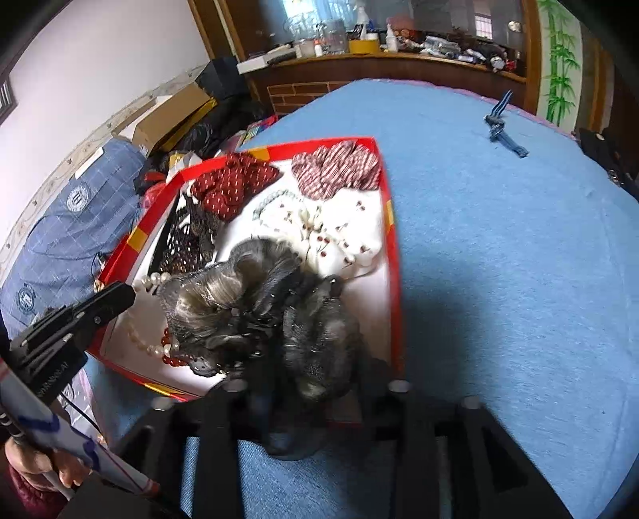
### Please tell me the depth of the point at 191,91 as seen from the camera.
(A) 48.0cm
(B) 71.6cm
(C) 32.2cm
(B) 71.6cm

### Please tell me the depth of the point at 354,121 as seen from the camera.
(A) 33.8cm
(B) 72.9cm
(A) 33.8cm

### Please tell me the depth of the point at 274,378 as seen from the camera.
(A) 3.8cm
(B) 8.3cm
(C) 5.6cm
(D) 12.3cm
(B) 8.3cm

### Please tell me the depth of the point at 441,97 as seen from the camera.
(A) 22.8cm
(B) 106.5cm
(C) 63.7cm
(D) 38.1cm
(D) 38.1cm

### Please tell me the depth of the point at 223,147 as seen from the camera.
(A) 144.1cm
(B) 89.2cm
(B) 89.2cm

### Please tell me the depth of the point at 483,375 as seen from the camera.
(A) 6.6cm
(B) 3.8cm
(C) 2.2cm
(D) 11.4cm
(D) 11.4cm

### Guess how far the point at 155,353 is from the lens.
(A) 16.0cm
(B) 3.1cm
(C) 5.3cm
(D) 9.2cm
(A) 16.0cm

